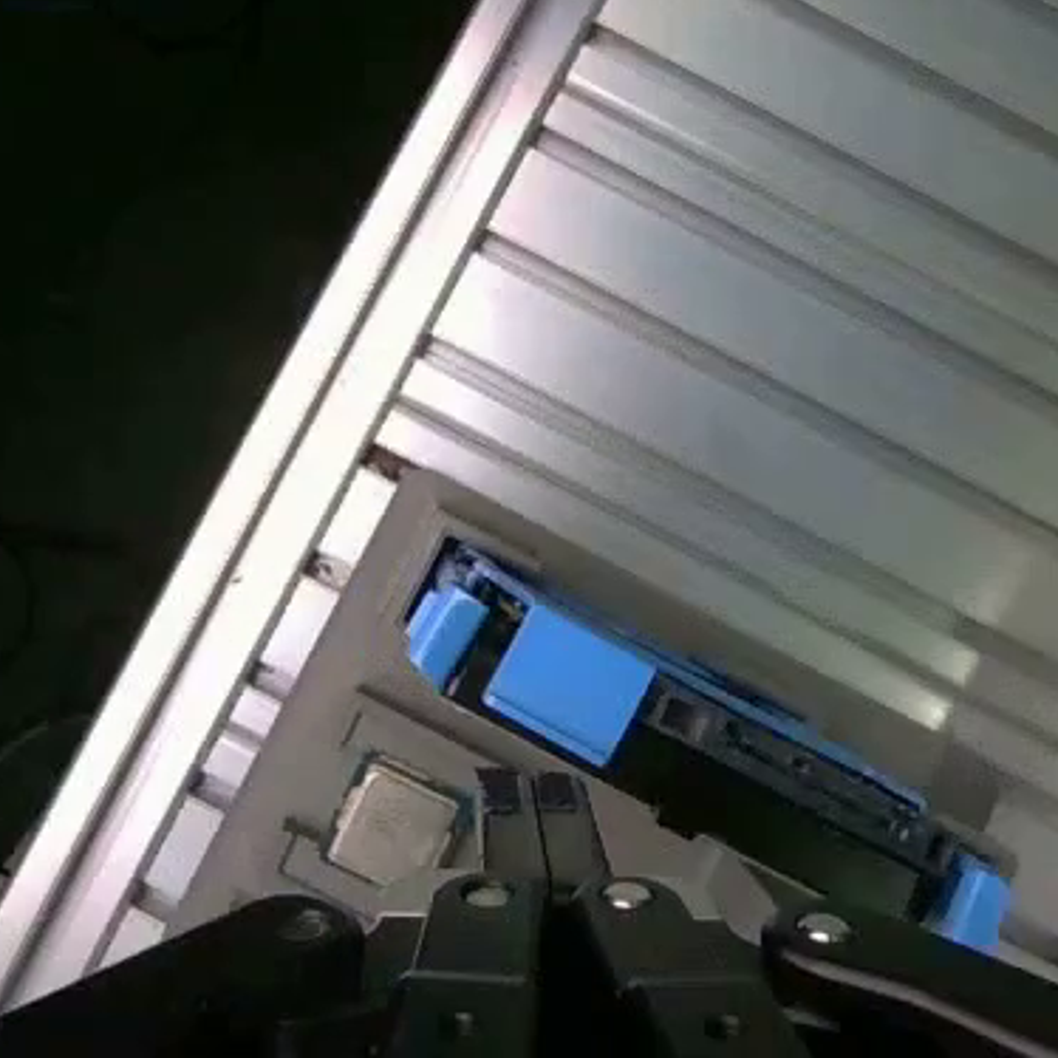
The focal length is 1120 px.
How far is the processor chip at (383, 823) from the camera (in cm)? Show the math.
True span: about 3.4 cm
Endpoints: (342, 803), (444, 854)
Apparent span = sqrt((444 - 342)^2 + (854 - 803)^2) = 114 px
Distance = focal length * true span / apparent span = 1120 * 3.4 / 114 = 33.4 cm
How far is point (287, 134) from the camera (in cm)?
120.6
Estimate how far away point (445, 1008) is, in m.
0.09
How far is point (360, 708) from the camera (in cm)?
34.2
